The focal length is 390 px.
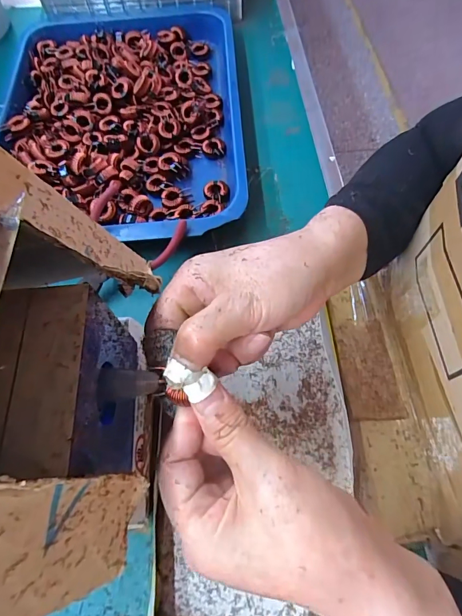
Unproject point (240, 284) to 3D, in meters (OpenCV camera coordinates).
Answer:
(0.005, -0.014, 0.214)

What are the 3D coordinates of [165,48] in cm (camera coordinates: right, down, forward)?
(-9.1, -36.2, 49.8)

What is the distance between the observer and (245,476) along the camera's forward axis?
0.192 meters

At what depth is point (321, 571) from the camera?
17.9 cm

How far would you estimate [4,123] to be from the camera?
432 mm

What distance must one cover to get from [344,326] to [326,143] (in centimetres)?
23.5

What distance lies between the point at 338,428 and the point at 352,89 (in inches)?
60.25

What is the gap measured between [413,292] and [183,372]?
0.195 meters

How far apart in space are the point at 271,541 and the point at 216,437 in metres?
0.049

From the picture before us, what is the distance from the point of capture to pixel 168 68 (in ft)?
1.562

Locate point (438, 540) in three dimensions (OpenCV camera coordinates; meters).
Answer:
(0.146, 0.161, 0.293)

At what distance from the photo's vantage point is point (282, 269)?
216 mm

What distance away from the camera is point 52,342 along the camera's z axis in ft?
0.593

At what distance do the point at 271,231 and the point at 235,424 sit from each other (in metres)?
0.251

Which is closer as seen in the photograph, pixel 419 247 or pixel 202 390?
pixel 202 390

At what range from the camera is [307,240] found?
232 millimetres

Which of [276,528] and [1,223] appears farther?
[276,528]

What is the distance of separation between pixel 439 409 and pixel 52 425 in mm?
247

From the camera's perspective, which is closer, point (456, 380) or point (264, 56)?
point (456, 380)

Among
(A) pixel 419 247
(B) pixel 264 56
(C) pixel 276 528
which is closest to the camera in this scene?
(C) pixel 276 528

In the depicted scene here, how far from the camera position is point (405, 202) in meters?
0.283

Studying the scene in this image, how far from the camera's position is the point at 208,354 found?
204mm

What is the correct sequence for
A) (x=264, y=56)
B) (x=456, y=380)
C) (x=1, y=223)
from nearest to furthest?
(x=1, y=223), (x=456, y=380), (x=264, y=56)
